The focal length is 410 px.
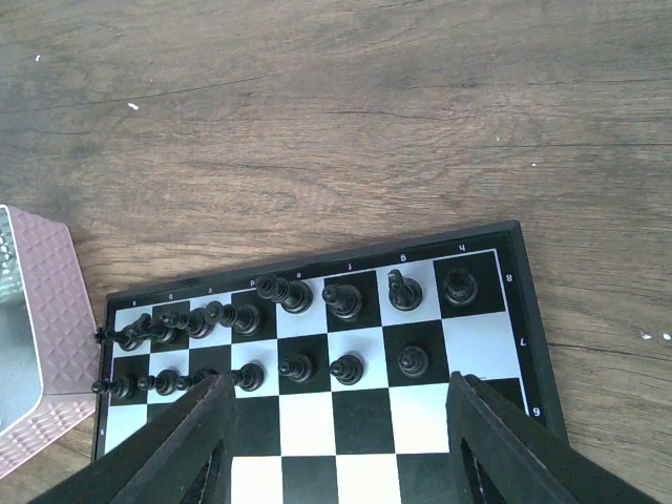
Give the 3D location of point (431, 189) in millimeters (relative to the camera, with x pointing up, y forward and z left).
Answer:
(38, 251, -59)

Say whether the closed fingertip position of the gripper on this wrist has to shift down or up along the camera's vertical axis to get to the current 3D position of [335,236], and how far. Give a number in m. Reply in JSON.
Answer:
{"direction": "up", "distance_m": 0.044}

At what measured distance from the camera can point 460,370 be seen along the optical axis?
0.664 ft

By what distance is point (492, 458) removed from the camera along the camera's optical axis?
0.07 metres

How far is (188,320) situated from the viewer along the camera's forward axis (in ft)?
0.82

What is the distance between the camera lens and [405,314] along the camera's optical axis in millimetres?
219

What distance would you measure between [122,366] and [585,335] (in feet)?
0.92

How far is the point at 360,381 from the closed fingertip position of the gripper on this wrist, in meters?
0.13

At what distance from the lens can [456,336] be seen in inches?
8.16

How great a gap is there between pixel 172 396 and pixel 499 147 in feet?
0.82

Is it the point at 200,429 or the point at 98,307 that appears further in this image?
the point at 98,307

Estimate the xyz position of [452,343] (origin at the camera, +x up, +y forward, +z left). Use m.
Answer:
(-0.047, 0.207, -0.060)

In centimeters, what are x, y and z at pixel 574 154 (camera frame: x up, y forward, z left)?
(5.4, 22.6, -13.4)

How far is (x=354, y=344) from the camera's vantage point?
22.4 cm

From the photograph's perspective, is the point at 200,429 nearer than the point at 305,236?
Yes

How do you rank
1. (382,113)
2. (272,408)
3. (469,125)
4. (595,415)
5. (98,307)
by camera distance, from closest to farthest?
(595,415), (272,408), (469,125), (382,113), (98,307)

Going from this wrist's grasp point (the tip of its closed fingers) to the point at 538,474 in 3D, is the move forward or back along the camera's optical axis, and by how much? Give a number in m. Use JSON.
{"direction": "back", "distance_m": 0.038}

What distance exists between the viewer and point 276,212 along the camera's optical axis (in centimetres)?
28.5

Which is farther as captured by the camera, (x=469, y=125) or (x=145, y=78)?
(x=145, y=78)

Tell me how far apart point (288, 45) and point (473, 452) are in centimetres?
32.3

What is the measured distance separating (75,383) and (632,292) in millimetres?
336

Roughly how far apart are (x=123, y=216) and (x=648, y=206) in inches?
14.11

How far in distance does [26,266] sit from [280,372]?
0.22 m

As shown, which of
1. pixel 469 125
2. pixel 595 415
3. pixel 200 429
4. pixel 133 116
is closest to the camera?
pixel 200 429

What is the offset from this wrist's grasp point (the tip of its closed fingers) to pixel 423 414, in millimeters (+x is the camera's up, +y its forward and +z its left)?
(-46, 108, -43)

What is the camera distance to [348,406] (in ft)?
0.71

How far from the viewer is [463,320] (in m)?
0.21
